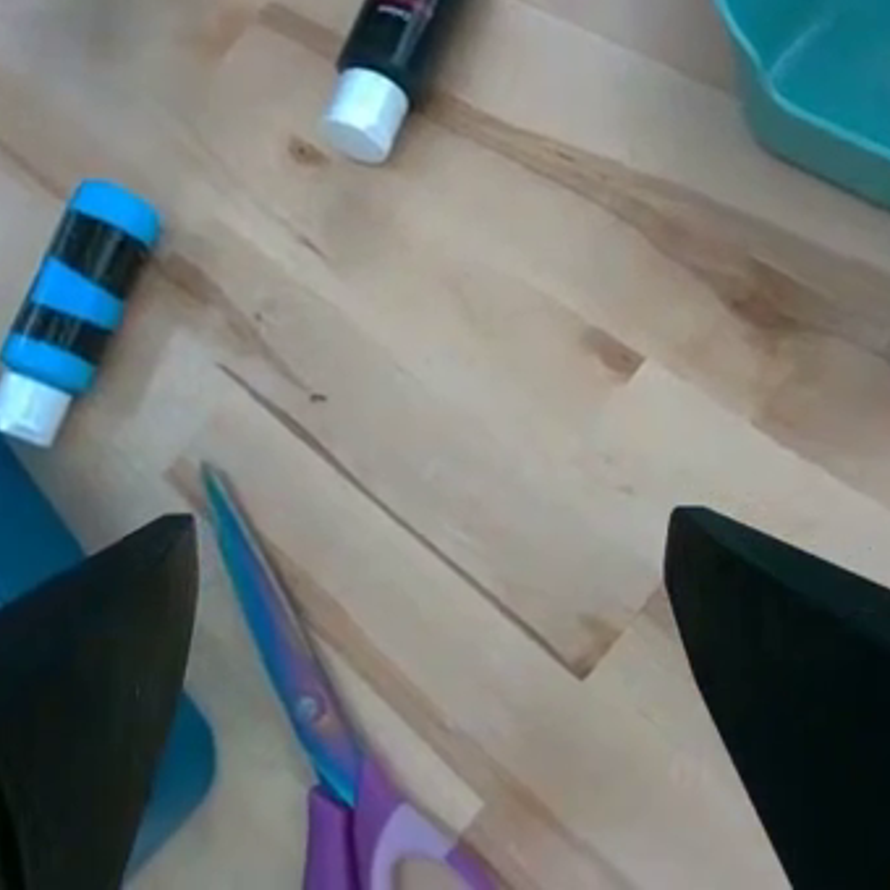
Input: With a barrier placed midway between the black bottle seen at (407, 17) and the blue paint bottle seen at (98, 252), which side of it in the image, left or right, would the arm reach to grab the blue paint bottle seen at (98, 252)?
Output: left
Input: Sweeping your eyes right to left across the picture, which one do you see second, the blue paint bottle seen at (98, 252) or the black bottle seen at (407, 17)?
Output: the blue paint bottle
